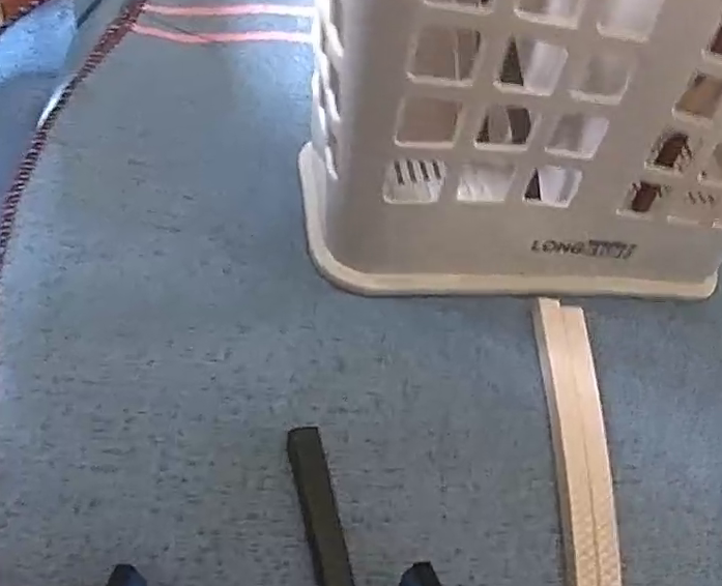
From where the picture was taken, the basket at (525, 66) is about 4.6in away.
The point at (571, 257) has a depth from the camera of 6.5in.
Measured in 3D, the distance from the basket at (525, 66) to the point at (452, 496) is 3.5in.
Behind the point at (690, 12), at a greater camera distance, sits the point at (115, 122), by 2.5in.
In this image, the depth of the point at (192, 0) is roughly 8.4in.
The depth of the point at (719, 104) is 4.9in.
